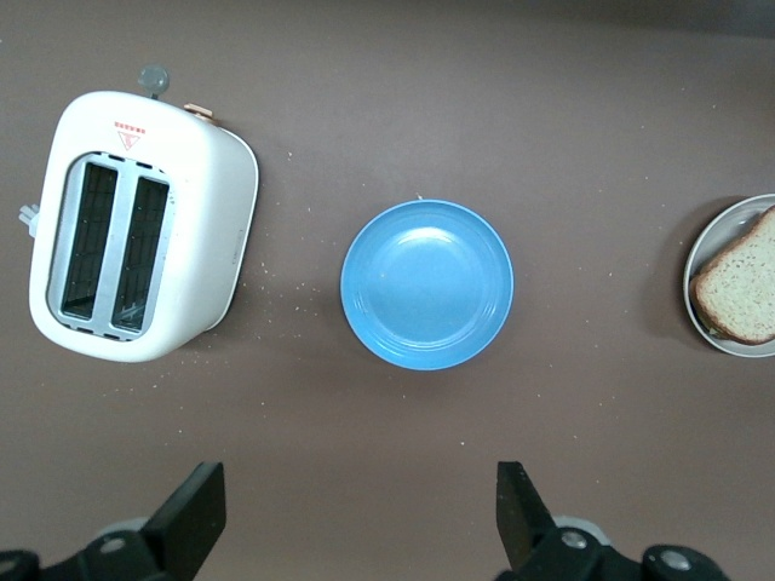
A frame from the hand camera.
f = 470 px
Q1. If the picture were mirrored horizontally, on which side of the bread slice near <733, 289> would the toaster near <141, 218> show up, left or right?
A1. Right

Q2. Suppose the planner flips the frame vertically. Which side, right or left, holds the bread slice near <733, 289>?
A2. Right

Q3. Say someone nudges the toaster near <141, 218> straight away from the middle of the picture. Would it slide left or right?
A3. Left

